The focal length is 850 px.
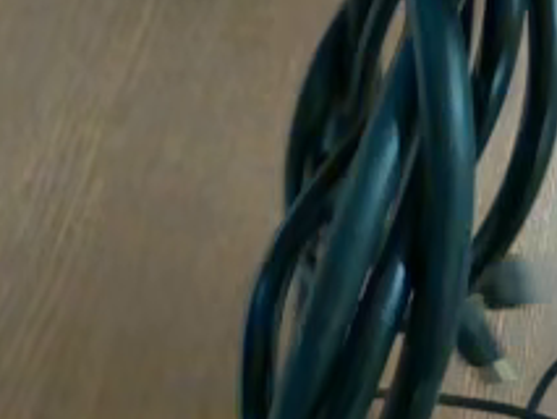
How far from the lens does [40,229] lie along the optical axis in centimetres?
40.4

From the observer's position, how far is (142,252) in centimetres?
39.2

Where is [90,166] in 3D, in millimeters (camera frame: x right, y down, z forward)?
(-92, -21, 415)

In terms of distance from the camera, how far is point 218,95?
42.1cm

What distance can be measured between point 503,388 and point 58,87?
0.261m

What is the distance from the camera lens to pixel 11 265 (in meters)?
0.398

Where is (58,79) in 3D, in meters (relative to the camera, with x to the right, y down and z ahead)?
(-0.113, -0.066, 0.438)

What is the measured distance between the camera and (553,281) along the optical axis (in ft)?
1.184

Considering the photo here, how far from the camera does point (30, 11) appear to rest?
1.506 feet

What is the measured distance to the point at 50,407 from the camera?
0.368 meters

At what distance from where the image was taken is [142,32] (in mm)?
443

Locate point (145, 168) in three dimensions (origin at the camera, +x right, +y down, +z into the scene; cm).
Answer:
(-6.4, -1.9, 41.0)

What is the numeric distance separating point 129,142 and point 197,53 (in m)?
0.058

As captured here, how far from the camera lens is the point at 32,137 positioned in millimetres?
426
